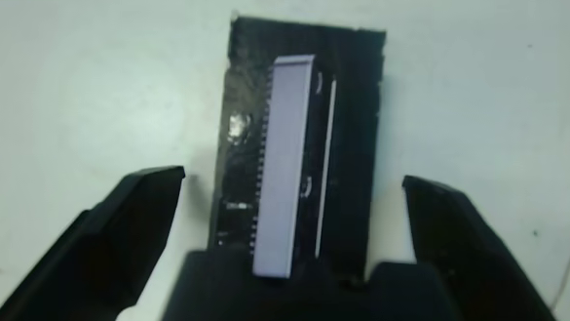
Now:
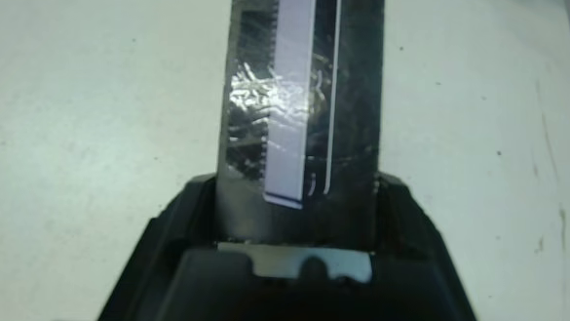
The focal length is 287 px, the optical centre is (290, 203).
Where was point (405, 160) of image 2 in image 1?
out of view
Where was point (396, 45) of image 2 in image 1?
out of view
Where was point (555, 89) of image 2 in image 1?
out of view
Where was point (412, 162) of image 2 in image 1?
out of view
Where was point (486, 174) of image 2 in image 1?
out of view
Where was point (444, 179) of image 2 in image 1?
out of view
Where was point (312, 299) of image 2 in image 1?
on the gripper
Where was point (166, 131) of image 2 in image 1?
out of view
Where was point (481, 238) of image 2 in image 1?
out of view
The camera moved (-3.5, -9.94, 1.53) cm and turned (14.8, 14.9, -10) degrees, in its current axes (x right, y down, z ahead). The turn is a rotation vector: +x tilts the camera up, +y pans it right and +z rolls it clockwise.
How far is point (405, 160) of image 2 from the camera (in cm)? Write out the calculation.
Match in image 1: out of view, so can't triangulate
Depth ≈ 16.7 cm
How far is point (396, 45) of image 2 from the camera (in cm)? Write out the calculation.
Match in image 1: out of view, so can't triangulate
Depth ≈ 18.3 cm
